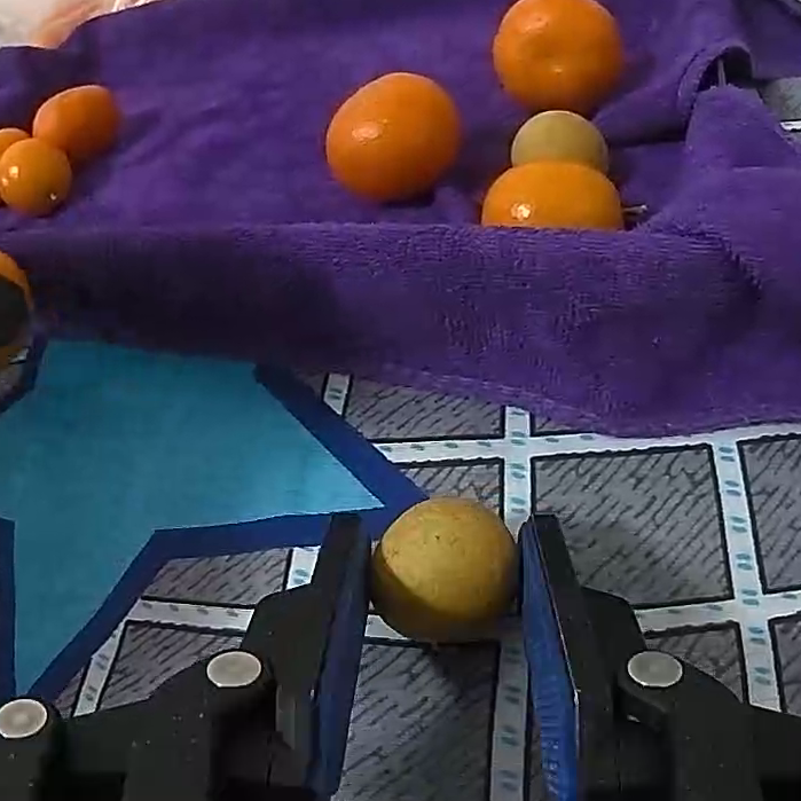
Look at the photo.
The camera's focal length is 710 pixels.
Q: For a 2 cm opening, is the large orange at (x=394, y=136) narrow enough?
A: no
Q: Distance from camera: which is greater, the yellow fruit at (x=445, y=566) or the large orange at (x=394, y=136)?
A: the large orange
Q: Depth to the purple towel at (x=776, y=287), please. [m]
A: 0.123 m
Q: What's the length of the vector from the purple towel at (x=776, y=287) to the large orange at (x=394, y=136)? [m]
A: 0.110 m
